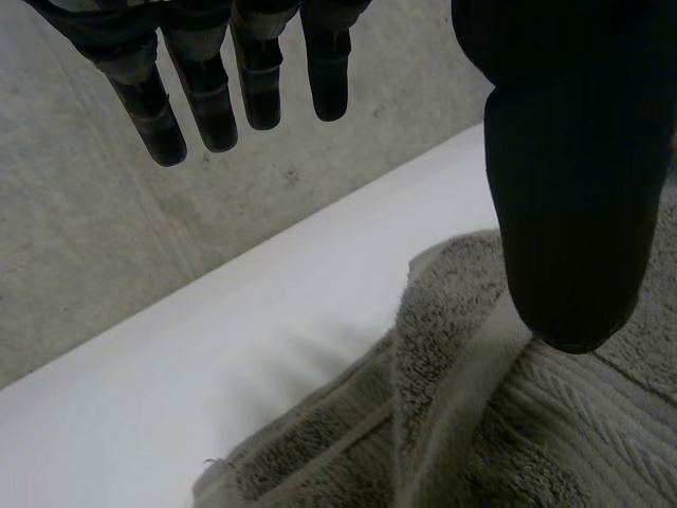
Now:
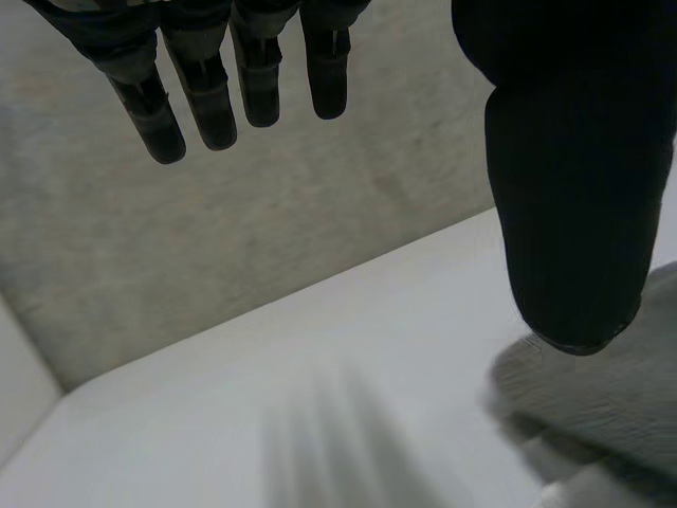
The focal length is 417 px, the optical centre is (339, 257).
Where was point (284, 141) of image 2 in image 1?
[26, 166]
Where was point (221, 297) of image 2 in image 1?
out of view
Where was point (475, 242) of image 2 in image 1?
[271, 260]
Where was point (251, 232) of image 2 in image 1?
out of view
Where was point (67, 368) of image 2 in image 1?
out of view
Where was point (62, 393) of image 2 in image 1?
out of view
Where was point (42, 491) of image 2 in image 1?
out of view
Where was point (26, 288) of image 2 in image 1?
out of view
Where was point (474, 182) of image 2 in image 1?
[276, 197]
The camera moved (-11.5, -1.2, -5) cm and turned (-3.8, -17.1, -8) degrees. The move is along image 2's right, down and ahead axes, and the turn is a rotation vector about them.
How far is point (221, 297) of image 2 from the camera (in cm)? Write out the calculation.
Match in image 1: out of view, so can't triangulate
Estimated depth ~ 66.6 cm
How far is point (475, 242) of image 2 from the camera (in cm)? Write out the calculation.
Match in image 1: (271, 260)
Lens distortion: small
Without the rotation = (271, 260) rotated by (3.8, 17.1, 8) degrees = (398, 231)
Parallax in x = 398 - 475 = -77 px
Pixels from centre = 398 - 339 = 59 px
Depth = (focal length * move right - pixels from centre * move ahead) / parallax = (417 * (-11.5) - 59 * (-5)) / (-77) = (-4795.5 - (-295)) / (-77) = -4500.5 / (-77) = 58.4 cm
